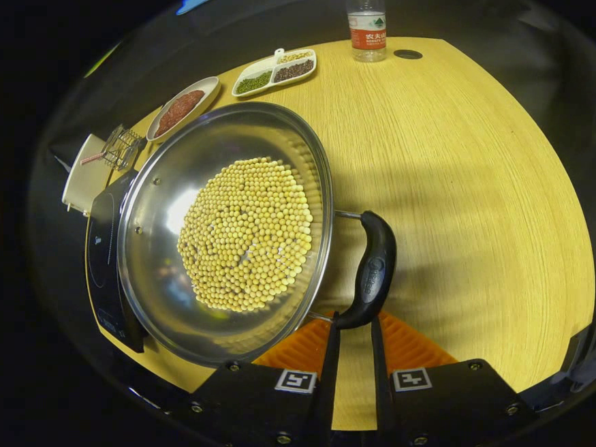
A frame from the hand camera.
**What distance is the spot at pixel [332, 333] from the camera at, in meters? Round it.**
The spot at pixel [332, 333] sits about 0.11 m away.

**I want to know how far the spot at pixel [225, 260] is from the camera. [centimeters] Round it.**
I'd estimate 22 cm.

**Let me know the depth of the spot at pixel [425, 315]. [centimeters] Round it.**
15 cm from the camera.

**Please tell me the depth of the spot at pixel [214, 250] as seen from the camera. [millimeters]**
Maybe 230 mm.

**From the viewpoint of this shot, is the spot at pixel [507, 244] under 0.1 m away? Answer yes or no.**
no

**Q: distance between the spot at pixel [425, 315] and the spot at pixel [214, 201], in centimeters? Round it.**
It comes to 26 cm.

